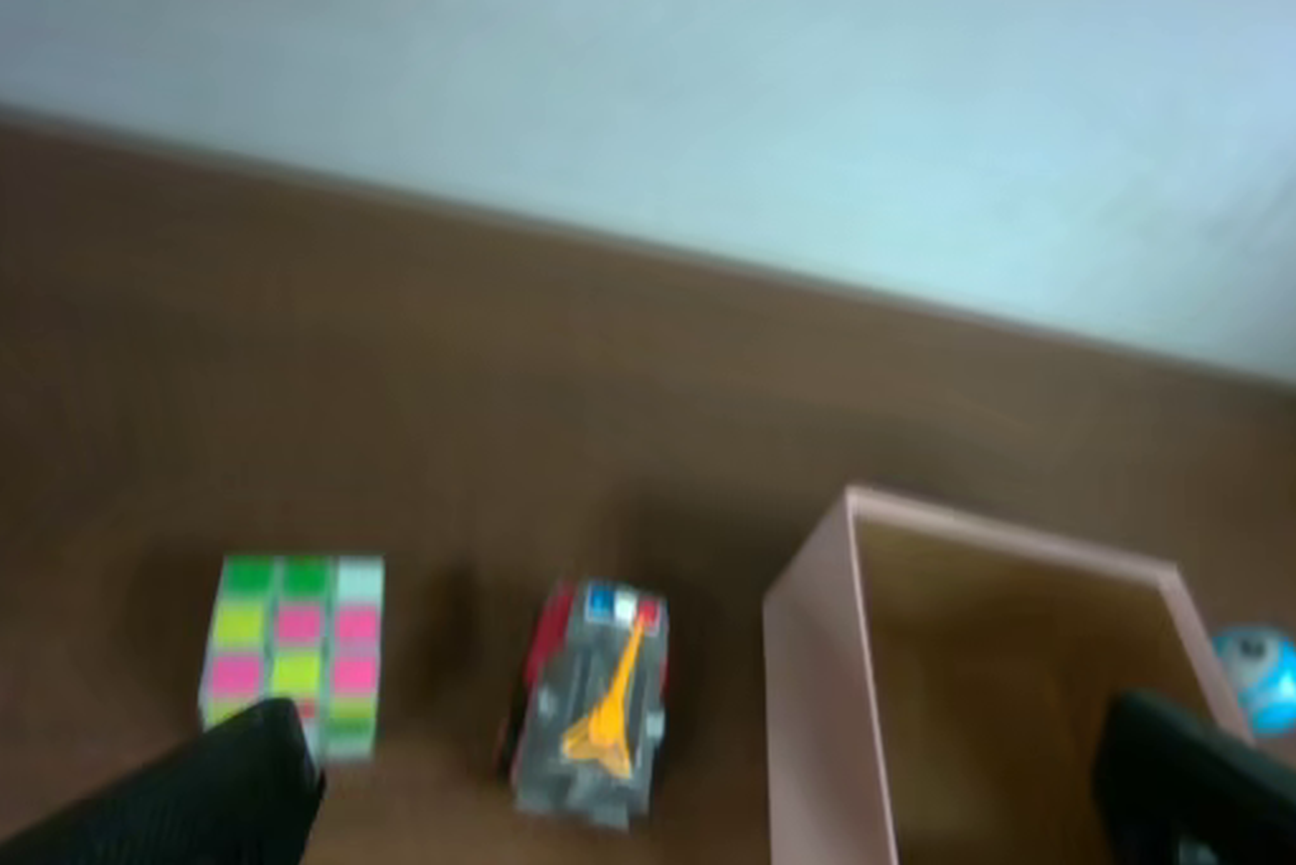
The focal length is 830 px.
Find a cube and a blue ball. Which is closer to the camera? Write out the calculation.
Cube: pixel (295, 625), depth ≈ 28.9 cm
Blue ball: pixel (1259, 655), depth ≈ 46.6 cm
Compare the depths: 28.9 < 46.6
Closer: cube
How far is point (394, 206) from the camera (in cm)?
53.1
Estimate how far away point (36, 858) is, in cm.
6.0
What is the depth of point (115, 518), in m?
0.347
